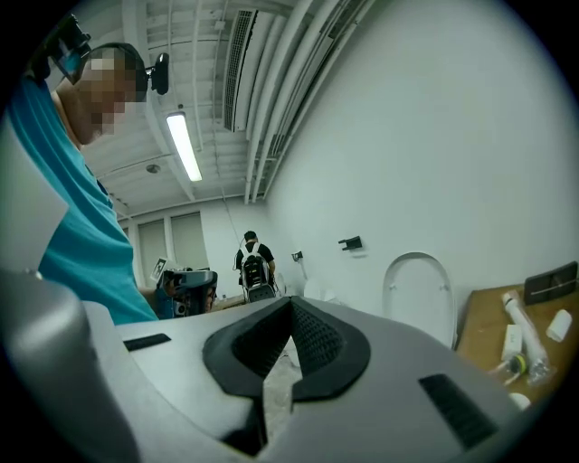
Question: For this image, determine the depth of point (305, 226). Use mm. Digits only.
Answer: 1792

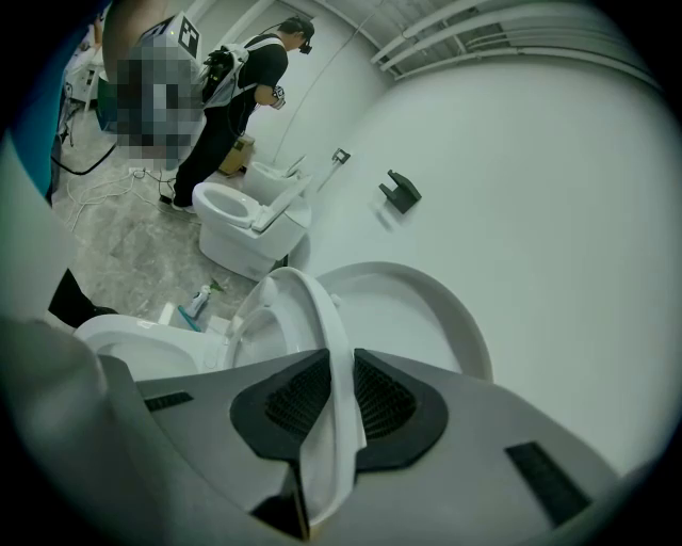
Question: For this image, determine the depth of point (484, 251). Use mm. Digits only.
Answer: 320

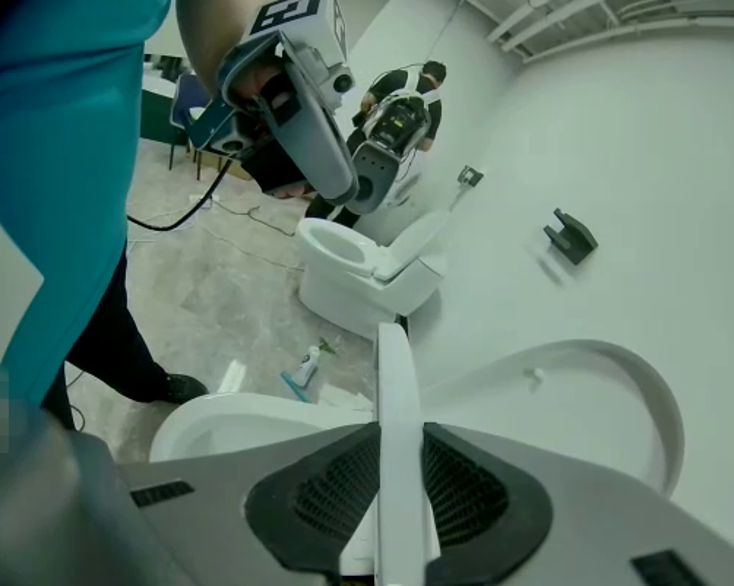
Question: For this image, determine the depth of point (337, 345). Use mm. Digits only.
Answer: 1183

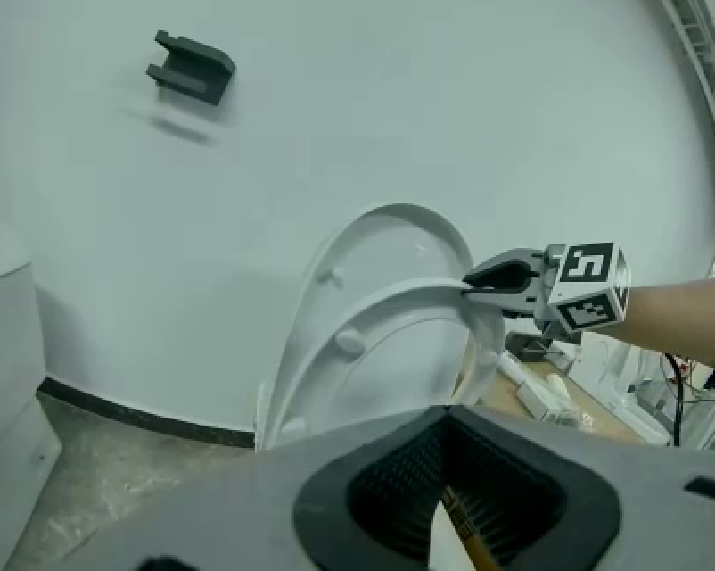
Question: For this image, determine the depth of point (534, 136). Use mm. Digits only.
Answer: 641

